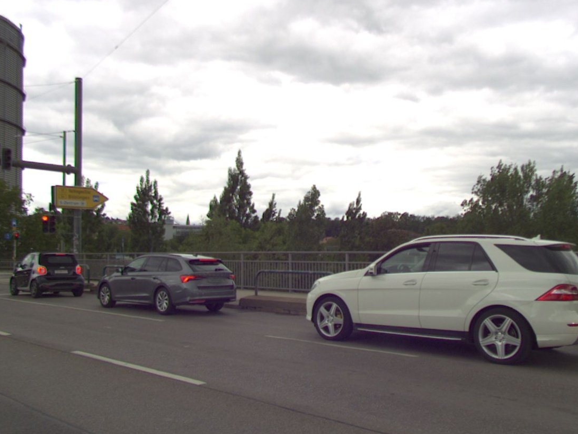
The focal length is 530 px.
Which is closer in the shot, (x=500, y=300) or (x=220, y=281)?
(x=500, y=300)

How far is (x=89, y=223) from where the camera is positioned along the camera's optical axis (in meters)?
33.6

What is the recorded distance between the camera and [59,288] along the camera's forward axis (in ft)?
59.3

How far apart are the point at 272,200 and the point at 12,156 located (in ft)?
79.4

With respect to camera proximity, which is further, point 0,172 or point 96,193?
point 96,193

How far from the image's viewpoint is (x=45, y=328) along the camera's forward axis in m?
10.4

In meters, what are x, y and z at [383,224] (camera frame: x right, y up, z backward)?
(10.65, -0.88, -59.39)

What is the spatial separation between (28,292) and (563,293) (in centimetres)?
1692

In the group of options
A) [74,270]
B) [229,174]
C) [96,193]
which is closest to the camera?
[74,270]

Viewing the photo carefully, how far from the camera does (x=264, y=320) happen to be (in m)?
12.0

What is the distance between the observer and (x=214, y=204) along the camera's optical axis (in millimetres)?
42266

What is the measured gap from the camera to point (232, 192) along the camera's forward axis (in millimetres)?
36058

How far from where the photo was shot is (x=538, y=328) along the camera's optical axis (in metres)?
6.92

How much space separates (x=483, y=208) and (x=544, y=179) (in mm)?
10681

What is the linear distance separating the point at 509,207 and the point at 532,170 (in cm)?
584

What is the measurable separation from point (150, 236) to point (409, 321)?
31852 millimetres

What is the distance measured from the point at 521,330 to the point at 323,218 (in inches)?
906

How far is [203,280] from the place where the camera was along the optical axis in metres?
12.5

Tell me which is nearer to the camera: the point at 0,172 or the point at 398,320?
the point at 398,320

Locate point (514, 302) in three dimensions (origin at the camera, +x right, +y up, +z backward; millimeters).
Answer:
(2958, -1095, -6877)

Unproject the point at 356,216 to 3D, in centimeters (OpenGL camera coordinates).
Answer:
(573, 5, -4500)

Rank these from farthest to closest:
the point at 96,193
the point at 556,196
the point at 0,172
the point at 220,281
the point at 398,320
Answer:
the point at 556,196 → the point at 96,193 → the point at 0,172 → the point at 220,281 → the point at 398,320

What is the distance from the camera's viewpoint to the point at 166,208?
3741 centimetres
